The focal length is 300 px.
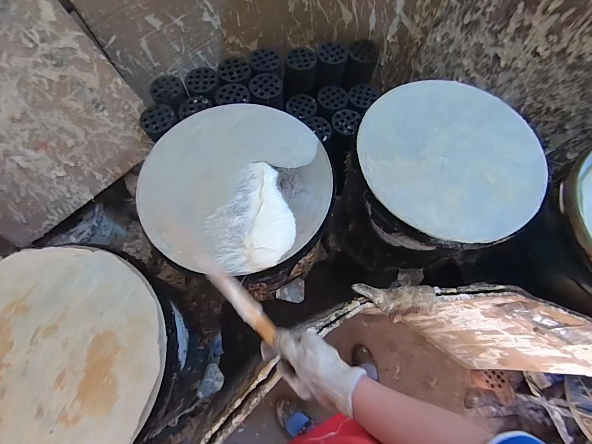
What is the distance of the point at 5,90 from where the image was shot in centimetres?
83.2

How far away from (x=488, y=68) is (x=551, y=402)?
46.92 inches

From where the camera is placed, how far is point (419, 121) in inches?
26.17

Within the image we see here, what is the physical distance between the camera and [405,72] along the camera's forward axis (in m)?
1.083

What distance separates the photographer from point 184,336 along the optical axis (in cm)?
61.5

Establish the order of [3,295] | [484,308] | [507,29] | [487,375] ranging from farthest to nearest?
1. [487,375]
2. [507,29]
3. [484,308]
4. [3,295]

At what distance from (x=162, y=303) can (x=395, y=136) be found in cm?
56.6

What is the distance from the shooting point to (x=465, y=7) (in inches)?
39.99

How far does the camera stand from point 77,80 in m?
0.889

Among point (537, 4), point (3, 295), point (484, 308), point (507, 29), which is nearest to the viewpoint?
point (3, 295)

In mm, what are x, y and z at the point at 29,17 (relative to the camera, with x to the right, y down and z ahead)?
(-686, -528, 777)

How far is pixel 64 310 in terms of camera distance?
50.3 centimetres

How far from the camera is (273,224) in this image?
1.813 ft

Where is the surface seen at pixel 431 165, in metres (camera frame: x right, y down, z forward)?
(0.280, -0.116, 0.618)

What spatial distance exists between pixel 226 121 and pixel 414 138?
406 millimetres

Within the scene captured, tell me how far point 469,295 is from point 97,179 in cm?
115.1

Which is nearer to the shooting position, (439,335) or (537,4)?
(537,4)

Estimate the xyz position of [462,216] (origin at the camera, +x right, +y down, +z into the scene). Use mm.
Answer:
(326, -11, 587)

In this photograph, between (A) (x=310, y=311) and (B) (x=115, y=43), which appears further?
(A) (x=310, y=311)

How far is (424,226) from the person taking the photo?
1.885ft

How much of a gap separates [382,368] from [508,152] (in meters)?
1.027

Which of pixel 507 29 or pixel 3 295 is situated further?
pixel 507 29

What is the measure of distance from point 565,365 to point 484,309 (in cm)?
31.0
